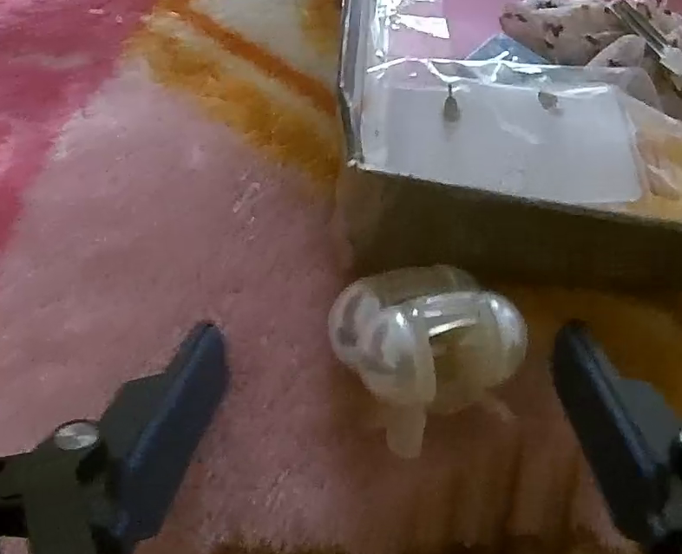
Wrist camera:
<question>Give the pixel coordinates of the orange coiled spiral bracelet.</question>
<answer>no orange coiled spiral bracelet in this image</answer>
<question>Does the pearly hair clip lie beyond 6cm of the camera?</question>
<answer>yes</answer>
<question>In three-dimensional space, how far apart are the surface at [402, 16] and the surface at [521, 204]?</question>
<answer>approx. 12.6cm</answer>
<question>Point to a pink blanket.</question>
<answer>[57, 200]</answer>
